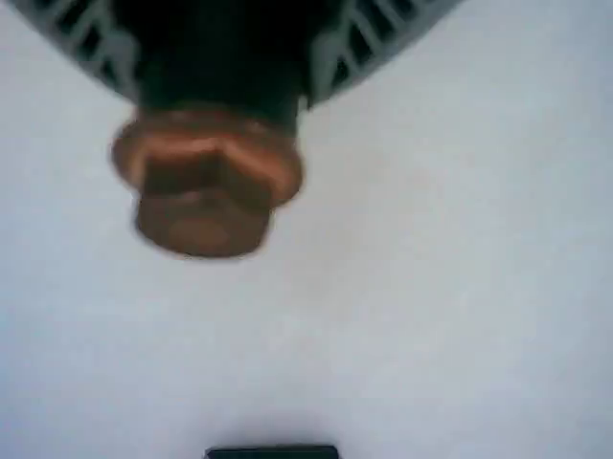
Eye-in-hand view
- What's the range from the camera to pixel (269, 438)?
- 18.8 cm
